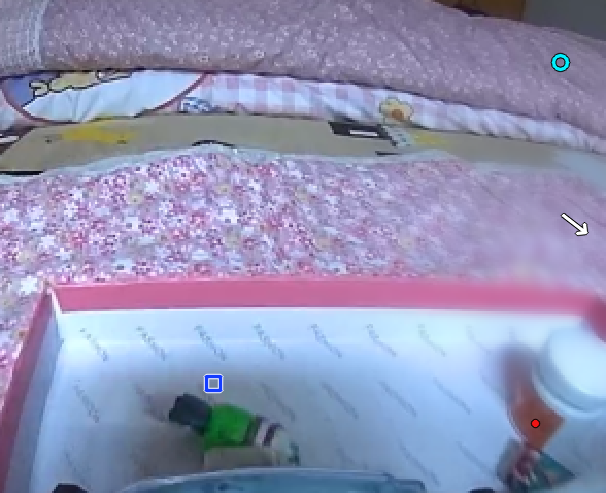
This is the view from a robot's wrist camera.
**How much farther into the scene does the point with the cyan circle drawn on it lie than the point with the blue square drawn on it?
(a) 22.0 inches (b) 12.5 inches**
a

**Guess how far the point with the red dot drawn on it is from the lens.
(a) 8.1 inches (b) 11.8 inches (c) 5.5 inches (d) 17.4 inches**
a

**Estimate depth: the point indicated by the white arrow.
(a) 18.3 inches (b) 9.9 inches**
a

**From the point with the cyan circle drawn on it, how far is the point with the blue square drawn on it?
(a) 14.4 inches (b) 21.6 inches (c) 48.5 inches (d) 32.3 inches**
d

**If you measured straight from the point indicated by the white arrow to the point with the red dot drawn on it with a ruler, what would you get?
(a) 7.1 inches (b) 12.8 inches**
b

